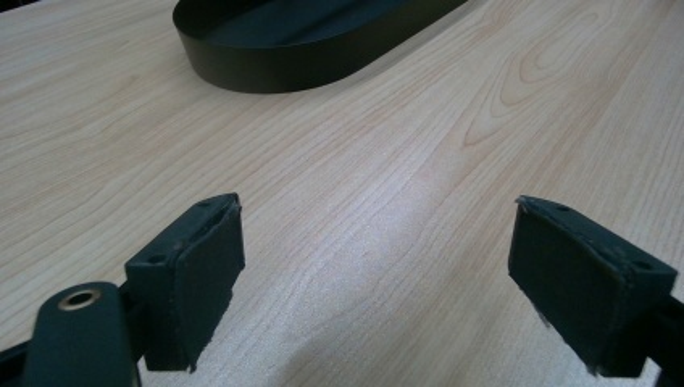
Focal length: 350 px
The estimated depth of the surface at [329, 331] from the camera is 0.125 m.
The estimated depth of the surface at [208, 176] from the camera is 0.180 m.
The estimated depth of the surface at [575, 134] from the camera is 0.184 m.
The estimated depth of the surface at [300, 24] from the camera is 0.286 m.
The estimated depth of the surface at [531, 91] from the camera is 0.212 m.
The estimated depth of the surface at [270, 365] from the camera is 0.119 m.
